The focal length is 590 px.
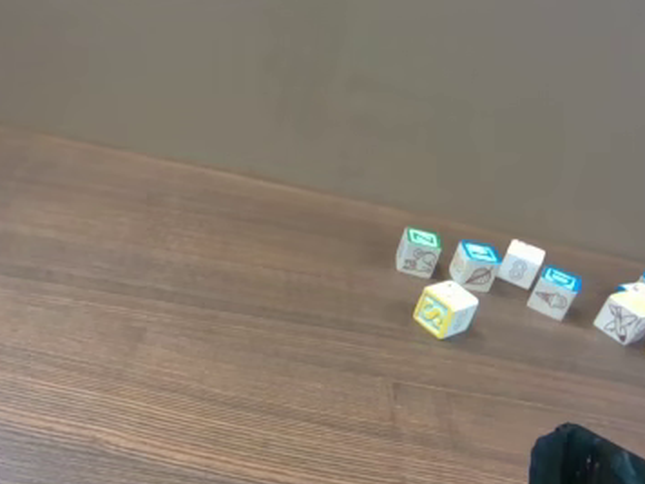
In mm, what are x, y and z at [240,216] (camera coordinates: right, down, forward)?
(-77, -23, 539)

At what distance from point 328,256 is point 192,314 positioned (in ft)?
0.507

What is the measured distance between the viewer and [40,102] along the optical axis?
583mm

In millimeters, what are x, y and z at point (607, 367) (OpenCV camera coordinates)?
(216, 96, 469)

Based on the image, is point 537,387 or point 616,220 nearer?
point 537,387

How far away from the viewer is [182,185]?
0.564m

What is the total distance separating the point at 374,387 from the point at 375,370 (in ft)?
0.056

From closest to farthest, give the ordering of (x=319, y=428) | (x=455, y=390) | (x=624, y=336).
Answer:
1. (x=319, y=428)
2. (x=455, y=390)
3. (x=624, y=336)

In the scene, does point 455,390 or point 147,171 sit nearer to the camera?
point 455,390

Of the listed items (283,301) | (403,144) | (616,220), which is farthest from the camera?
(616,220)

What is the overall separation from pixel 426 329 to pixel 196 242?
0.195m

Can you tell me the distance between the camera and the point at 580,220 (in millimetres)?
651

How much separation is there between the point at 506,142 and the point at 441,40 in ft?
0.406

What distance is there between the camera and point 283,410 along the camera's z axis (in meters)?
0.340

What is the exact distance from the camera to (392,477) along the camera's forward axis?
0.318 m

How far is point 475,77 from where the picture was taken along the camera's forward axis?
0.578m

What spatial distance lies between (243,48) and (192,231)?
7.55 inches

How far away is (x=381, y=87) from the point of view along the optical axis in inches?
22.87

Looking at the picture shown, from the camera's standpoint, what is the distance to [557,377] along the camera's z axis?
1.436 ft

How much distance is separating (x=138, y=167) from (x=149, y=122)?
2.06 inches

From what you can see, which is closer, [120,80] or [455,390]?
[455,390]

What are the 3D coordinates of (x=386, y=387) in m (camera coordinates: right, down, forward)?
(0.040, 0.093, 0.381)

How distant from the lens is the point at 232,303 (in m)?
0.418
